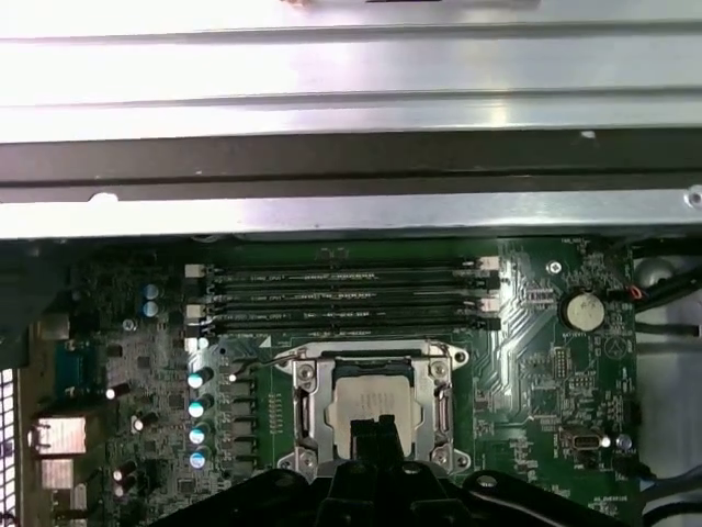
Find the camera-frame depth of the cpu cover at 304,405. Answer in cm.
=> Around 22.7 cm
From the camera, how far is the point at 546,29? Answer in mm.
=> Around 257 mm
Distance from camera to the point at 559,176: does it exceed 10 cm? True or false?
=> False
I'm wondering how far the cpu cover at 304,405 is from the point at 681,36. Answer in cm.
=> Around 30.7 cm
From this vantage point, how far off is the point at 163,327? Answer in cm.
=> Around 23.1 cm
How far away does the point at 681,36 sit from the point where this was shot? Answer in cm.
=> Around 25.8 cm
